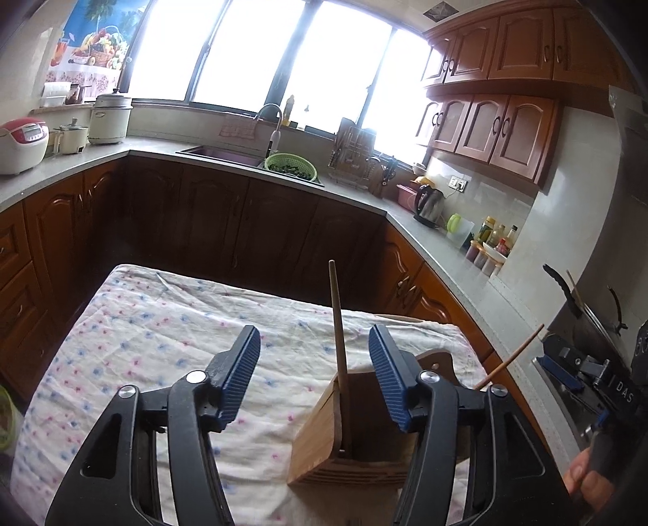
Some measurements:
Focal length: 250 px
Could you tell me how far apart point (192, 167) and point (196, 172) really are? 3.5 centimetres.
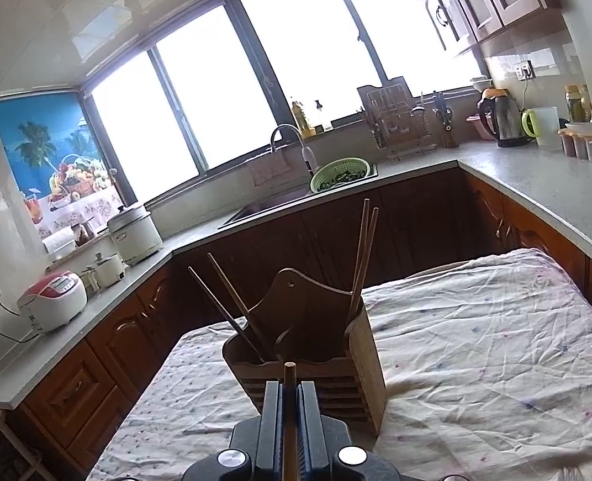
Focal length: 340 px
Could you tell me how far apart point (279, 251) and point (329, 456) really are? 150.0 centimetres.
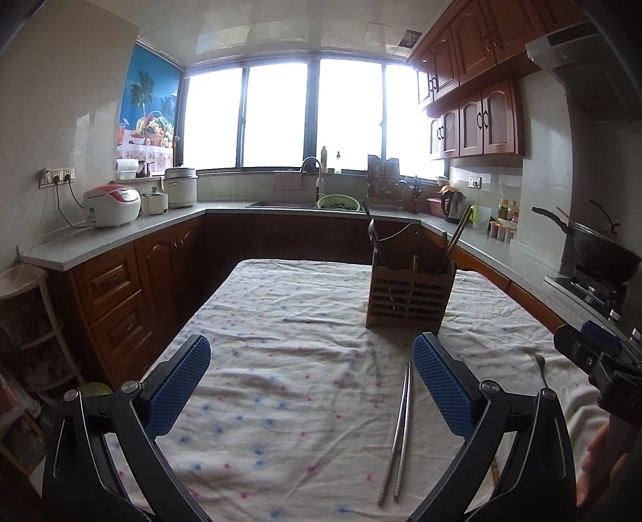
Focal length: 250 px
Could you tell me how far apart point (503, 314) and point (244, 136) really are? 236.4 centimetres.
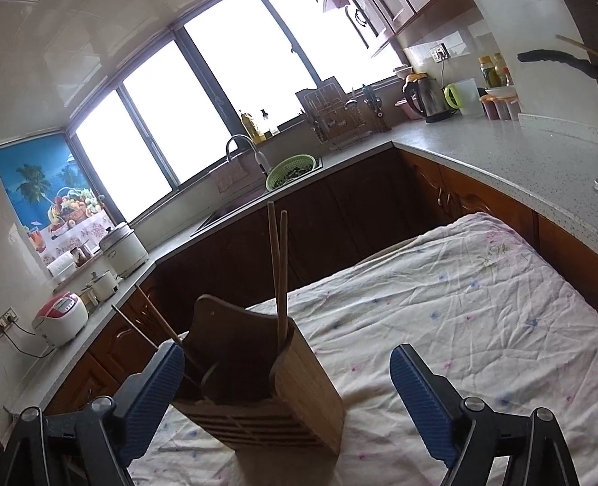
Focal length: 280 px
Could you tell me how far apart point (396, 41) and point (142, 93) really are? 195.3 centimetres.
